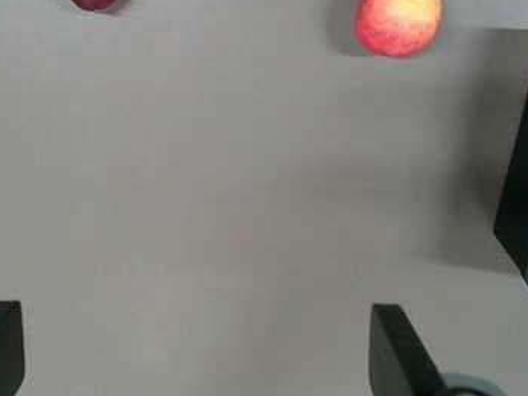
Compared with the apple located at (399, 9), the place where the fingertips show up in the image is lower.
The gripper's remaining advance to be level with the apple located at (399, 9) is 36.4 cm.
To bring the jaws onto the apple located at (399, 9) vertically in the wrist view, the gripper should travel 12.0 cm up.
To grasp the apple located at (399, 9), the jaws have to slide right.
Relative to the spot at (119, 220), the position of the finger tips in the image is lower.
